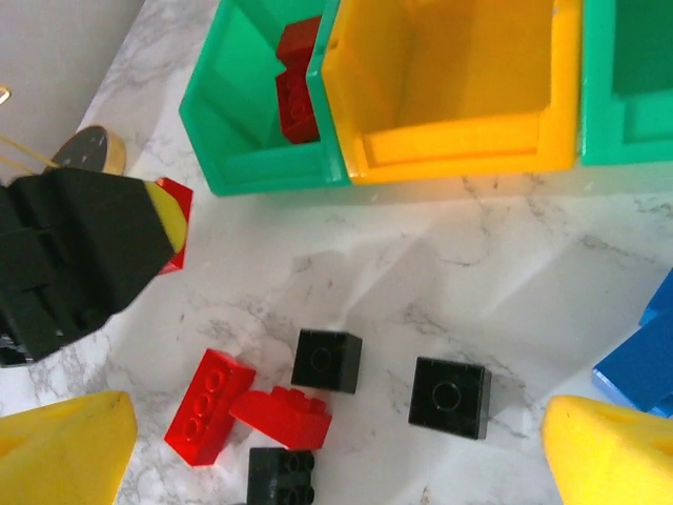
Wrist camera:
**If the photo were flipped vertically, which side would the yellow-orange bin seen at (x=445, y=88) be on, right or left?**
right

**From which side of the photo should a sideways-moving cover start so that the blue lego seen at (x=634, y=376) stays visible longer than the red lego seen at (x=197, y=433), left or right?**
left

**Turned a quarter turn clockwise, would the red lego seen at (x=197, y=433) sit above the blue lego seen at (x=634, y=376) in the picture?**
yes

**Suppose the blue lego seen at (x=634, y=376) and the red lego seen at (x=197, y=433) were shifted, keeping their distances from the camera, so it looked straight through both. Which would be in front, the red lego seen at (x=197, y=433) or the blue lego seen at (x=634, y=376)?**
the blue lego

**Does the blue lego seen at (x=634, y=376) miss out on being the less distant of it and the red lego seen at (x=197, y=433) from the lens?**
no

